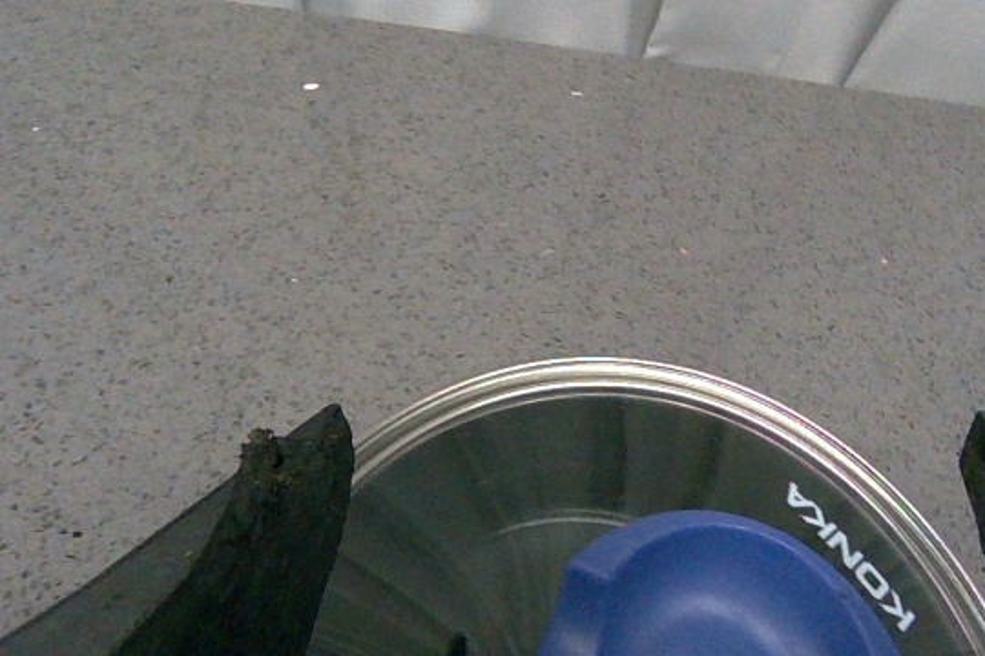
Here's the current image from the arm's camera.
Checking: how far is the knob @ (721, 629) from my camera right now?

10.5 cm

Lining up with the knob @ (721, 629) — what's the left/right and up/down move for the gripper?

Right 1.0 cm, down 2.6 cm

